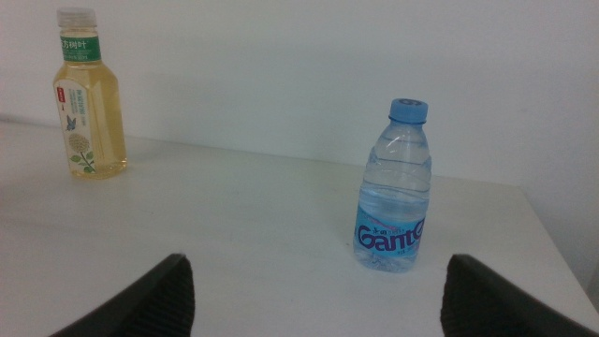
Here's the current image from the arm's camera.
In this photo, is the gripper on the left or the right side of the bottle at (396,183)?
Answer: Left.
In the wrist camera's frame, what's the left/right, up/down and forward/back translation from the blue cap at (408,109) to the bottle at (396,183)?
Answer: Left 0.2 inches, down 2.4 inches, forward 1.0 inches.
